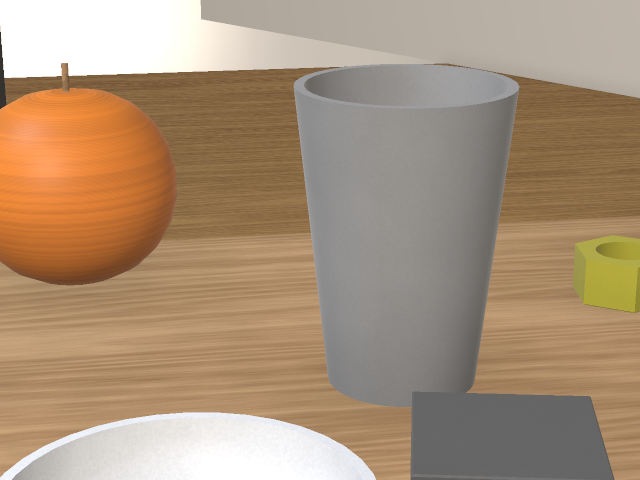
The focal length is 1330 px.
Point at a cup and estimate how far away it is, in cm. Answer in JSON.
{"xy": [403, 219], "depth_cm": 37.0}
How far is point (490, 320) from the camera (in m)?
0.461
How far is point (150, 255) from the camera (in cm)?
53.0
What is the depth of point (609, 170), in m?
3.312
